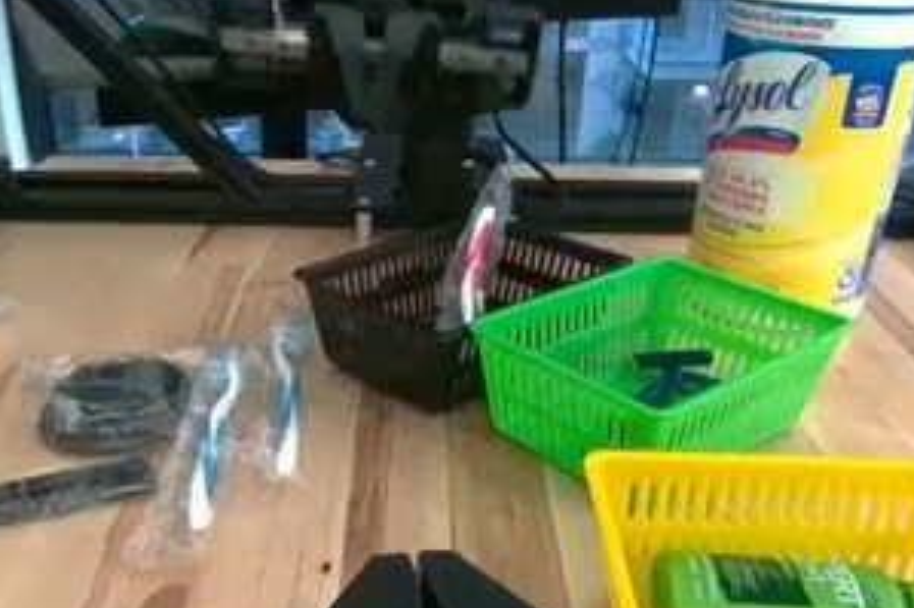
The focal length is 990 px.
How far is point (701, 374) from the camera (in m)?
0.520
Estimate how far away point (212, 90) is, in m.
1.033
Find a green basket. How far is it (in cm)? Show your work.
Pixel: (591, 417)
Opposite edges: (487, 387), (846, 332)
Apparent size = √((846 − 487)² + (387 − 332)²) = 363 px
True size ≈ 16.3 cm
Depth = focal length × true size ÷ apparent size = 990 × 16.3 ÷ 363 = 44.5 cm
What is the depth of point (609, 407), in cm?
40.8
